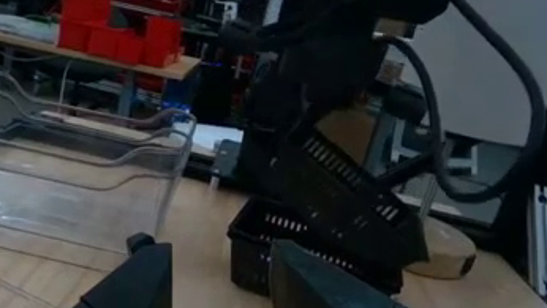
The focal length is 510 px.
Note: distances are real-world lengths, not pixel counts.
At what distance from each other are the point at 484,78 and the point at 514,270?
0.879 ft

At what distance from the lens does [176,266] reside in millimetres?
489

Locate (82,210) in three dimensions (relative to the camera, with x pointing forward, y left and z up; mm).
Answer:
(479, 187, -56)

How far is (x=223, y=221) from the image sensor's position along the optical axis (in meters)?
0.614

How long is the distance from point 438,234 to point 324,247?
227 mm

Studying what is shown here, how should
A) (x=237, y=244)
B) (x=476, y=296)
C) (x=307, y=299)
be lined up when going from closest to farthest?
(x=307, y=299)
(x=237, y=244)
(x=476, y=296)

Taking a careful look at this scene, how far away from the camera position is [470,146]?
2.089ft

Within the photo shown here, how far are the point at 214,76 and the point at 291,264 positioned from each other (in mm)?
2961

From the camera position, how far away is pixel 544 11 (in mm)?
578

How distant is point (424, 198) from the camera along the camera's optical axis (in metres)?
0.695

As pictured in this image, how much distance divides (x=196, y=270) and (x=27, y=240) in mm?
165

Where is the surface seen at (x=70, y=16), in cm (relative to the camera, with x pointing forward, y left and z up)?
(204.8, 84.4, 57.6)

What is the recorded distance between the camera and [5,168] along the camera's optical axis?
44.3 centimetres

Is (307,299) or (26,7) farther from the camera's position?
(26,7)

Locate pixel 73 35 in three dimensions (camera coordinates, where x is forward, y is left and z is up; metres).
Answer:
(2.069, 0.839, 0.502)

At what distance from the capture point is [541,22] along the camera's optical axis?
581 millimetres

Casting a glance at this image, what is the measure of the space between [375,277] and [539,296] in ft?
0.898

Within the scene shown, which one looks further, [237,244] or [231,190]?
[231,190]

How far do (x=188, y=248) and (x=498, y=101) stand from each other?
0.367 meters

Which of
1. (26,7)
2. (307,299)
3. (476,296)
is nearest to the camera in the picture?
(307,299)

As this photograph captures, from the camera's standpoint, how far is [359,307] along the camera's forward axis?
0.250 feet

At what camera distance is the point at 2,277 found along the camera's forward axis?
390 mm
